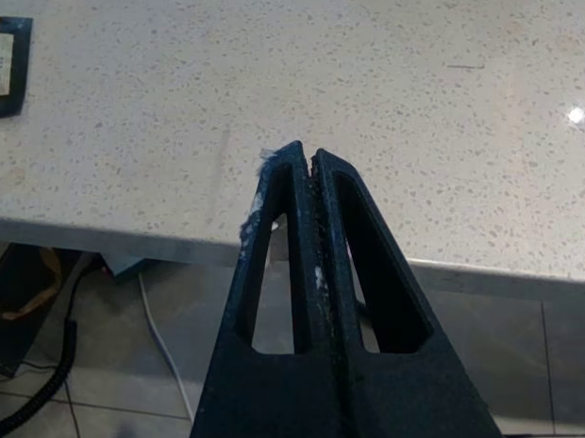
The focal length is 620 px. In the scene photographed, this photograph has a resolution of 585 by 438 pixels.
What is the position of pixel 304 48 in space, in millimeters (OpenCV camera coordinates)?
(7, -120, 430)

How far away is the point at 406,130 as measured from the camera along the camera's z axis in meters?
0.403

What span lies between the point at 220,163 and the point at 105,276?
3.075 feet

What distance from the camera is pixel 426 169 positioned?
390 mm

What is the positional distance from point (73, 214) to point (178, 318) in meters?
0.887

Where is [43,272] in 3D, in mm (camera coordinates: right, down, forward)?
(-463, 99, 1119)

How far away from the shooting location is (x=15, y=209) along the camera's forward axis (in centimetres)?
35.9

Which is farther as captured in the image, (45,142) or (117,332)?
(117,332)

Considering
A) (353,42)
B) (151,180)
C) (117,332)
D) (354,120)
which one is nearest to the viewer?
(151,180)

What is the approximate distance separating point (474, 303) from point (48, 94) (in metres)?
1.027

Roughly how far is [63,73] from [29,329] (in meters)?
0.837

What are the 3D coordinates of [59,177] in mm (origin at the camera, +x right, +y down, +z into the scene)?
(-144, -26, 370)

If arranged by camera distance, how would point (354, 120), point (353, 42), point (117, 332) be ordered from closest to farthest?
point (354, 120)
point (353, 42)
point (117, 332)

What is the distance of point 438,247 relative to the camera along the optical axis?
0.365 m

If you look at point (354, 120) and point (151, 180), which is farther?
point (354, 120)

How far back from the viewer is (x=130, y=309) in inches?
47.90

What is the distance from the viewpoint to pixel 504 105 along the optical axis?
16.36 inches

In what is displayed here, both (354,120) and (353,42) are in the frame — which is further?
(353,42)

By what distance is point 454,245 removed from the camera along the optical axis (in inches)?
14.41

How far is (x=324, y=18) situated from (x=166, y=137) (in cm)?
15.0

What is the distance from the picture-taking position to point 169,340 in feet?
3.920

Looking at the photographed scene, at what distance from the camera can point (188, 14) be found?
17.33 inches

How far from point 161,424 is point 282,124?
2.866ft
